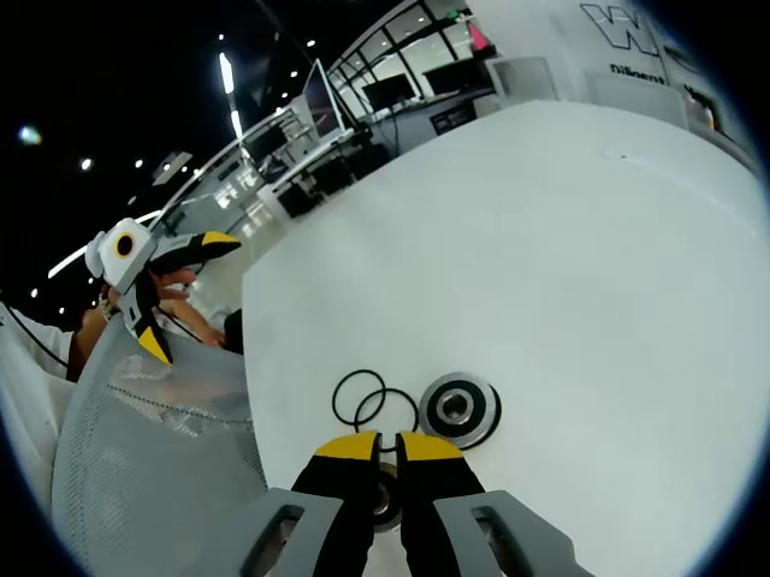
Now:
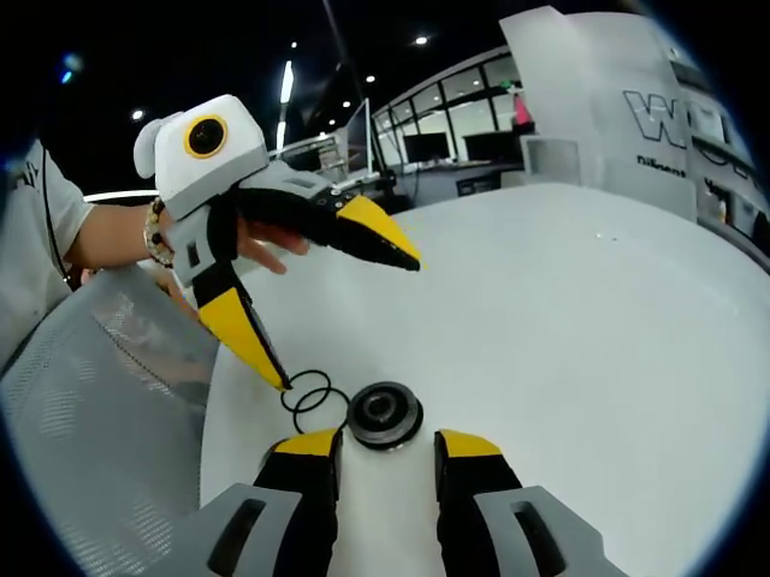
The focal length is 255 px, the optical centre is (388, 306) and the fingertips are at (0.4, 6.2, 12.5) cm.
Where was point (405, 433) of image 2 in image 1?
[486, 431]
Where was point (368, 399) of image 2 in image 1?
[440, 400]
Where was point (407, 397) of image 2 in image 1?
[481, 388]
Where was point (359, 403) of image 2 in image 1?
[430, 406]
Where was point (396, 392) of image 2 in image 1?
[468, 385]
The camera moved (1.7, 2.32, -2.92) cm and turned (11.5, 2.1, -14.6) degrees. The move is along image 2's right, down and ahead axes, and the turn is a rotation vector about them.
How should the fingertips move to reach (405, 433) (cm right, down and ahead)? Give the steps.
Same point in image 1: (486, 431)
Lens distortion: too large to triangulate
Depth by eye ≈ 12.1 cm
Right of the camera ≈ 0.9 cm
Down from the camera ≈ 6.6 cm
Offset = (right, down, depth) − fingertips = (0.9, 6.6, 12.1) − (0.4, 6.2, 12.5) = (0.5, 0.4, -0.4) cm
Would closing now pinch that exact spot? yes
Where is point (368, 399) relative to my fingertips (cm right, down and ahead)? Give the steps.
Same point in image 1: (440, 400)
Lens distortion: small
With the camera's turn undone = (440, 400) rotated by (-11.5, -2.1, 14.6) degrees = (401, 473)
Parallax in y = 473 − 399 = 74 px
Pixels from centre = 473 − 306 = 167 px
Depth = (focal length × move down − pixels from centre × move ahead) ÷ parallax = (255 × 2.32 − 167 × (-2.92)) ÷ 74 = (591.6 − (-487.64)) ÷ 74 = 1079.24 ÷ 74 = 14.6 cm
Right of the camera ≈ -1.2 cm
Down from the camera ≈ 5.6 cm
Offset = (right, down, depth) − fingertips = (-1.2, 5.6, 14.6) − (0.4, 6.2, 12.5) = (-1.6, -0.6, 2.1) cm
Would closing now pinch that exact spot? no
